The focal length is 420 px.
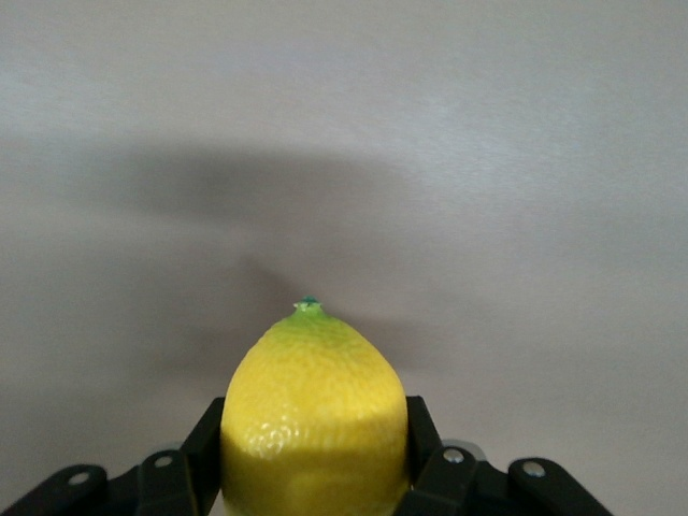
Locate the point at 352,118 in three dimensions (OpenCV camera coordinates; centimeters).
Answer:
(0.2, -6.4, 19.0)

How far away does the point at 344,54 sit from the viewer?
18.4cm

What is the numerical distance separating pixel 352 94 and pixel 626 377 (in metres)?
0.199

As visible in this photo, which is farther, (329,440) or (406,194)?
(406,194)

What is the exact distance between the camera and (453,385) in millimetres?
216

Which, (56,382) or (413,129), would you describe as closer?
(413,129)

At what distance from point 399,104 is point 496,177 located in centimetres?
5.6

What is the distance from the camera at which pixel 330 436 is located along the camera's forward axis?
11.2 cm

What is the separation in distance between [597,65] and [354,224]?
0.129 meters

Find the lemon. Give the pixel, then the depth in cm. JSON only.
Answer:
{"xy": [312, 414], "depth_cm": 11.4}

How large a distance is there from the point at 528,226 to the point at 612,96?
6.8 centimetres

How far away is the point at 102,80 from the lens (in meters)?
0.188

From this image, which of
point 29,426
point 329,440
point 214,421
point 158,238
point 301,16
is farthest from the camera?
point 29,426

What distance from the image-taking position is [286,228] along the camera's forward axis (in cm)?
20.0

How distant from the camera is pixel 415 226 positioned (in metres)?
0.199

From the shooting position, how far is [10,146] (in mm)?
194

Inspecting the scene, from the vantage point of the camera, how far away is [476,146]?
191 millimetres

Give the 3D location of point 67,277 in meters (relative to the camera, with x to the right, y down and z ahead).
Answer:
(-0.140, 0.009, 0.207)
